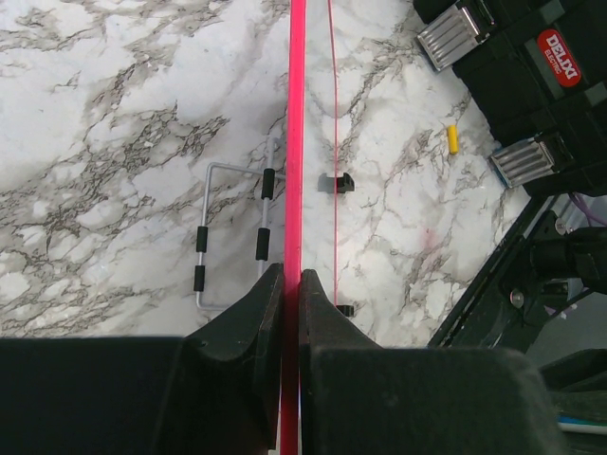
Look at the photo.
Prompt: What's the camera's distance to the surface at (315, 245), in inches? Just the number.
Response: 17.2

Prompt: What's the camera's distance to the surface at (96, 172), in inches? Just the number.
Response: 13.7

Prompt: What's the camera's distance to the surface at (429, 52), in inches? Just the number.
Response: 22.0

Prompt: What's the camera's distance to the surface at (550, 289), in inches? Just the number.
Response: 23.8

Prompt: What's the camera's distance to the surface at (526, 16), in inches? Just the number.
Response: 18.0

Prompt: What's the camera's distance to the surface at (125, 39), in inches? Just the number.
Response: 14.8

